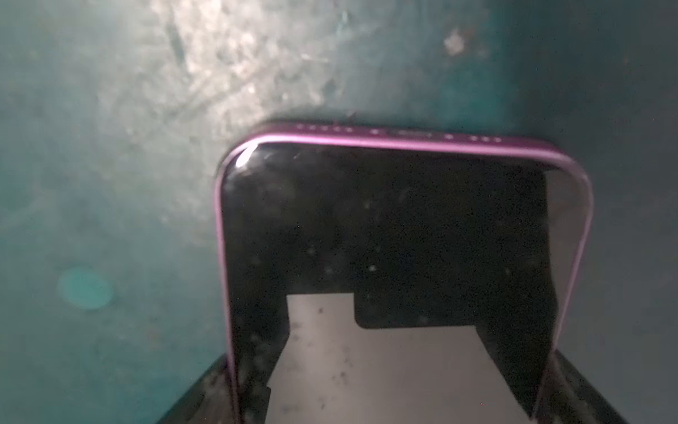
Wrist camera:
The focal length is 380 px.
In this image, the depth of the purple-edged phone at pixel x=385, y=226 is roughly 7.5 cm.
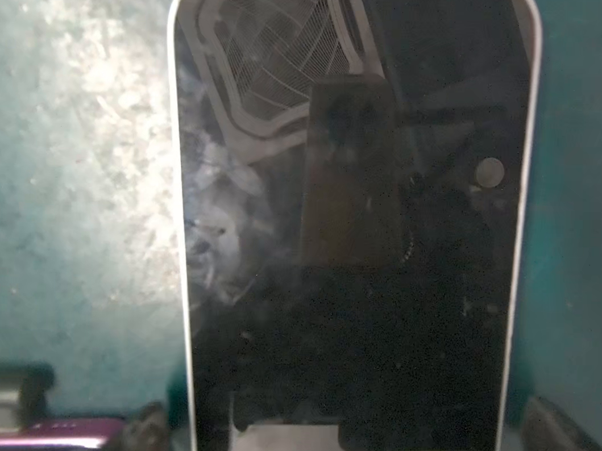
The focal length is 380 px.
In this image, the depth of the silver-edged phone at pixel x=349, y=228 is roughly 8.7 cm.
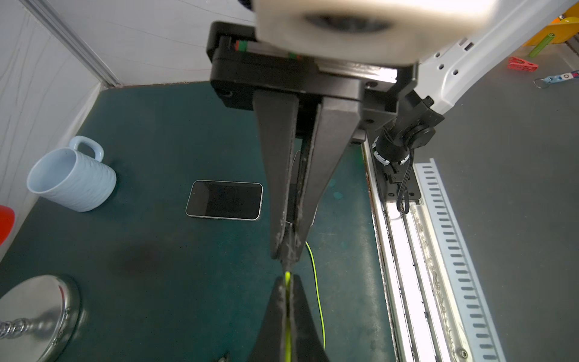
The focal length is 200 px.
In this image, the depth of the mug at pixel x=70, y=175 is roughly 36.1 cm.
